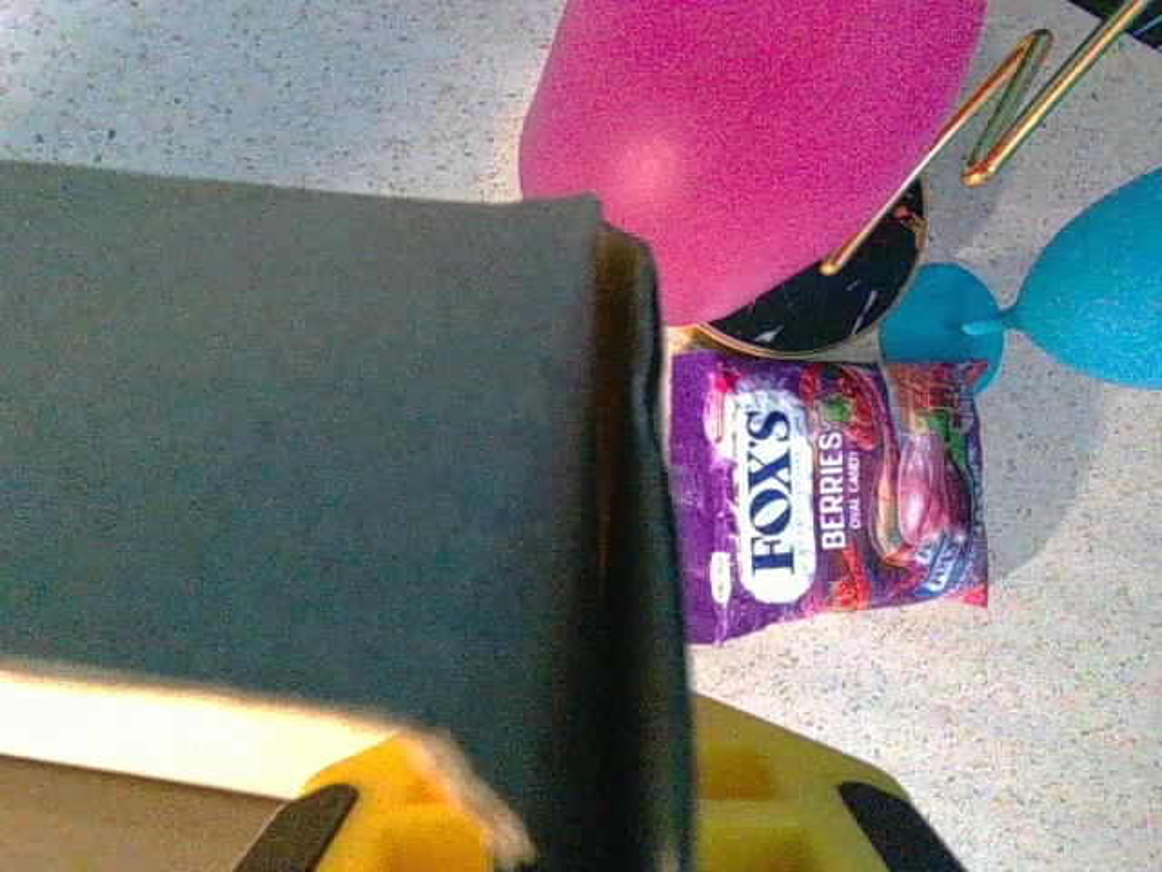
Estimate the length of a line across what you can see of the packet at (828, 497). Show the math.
Physical size ≈ 11.5 cm
Edge pixels: (827, 364), (829, 611)
Size in the image = √((829 - 827)² + (611 - 364)²) = 247 px
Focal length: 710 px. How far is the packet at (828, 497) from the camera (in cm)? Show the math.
Depth = focal length × physical size / size in the image = 710 × 11.5 / 247 = 33.1 cm
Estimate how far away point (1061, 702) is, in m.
0.384
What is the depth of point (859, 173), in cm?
12.5
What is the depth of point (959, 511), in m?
0.334
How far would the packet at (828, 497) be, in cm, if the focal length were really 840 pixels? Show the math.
Depth = focal length × physical size / size in the image = 840 × 11.5 / 247 = 39.1 cm
